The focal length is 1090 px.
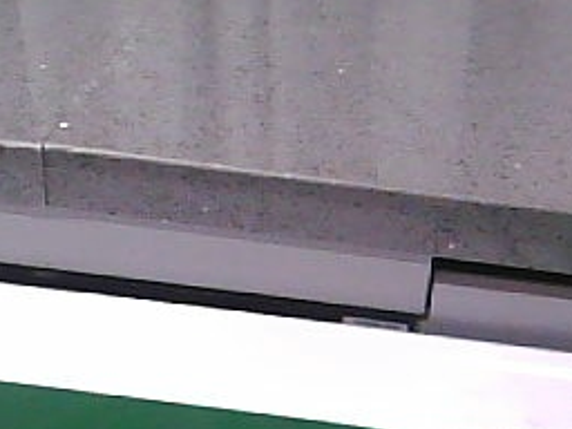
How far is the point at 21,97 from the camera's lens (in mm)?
651

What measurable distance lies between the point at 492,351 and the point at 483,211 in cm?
8.7

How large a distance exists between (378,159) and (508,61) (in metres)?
0.193

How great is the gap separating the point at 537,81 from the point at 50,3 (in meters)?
0.352

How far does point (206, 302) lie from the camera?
640 millimetres

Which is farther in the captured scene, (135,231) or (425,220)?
(135,231)

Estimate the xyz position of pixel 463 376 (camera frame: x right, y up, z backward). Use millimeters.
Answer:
(96, -88, -584)

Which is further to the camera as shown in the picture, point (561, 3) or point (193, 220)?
point (561, 3)

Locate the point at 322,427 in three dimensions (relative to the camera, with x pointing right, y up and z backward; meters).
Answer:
(0.015, -0.087, -0.441)

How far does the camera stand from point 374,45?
0.765 meters

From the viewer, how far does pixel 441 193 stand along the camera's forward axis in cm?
57.4

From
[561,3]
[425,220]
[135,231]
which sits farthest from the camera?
[561,3]

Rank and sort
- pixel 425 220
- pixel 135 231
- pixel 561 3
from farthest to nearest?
pixel 561 3
pixel 135 231
pixel 425 220

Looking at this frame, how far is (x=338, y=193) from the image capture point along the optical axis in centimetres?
58.0

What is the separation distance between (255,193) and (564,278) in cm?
18.0

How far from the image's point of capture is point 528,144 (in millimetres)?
633

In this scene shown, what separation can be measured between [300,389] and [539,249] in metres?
0.147

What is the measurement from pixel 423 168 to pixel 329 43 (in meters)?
0.191

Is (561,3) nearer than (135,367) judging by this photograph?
No

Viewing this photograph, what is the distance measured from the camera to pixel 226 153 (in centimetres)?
60.2

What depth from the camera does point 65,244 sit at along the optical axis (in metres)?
0.633

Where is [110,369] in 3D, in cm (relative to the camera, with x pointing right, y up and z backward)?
(-9.2, -8.2, -57.9)

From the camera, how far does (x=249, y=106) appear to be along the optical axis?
0.659 meters
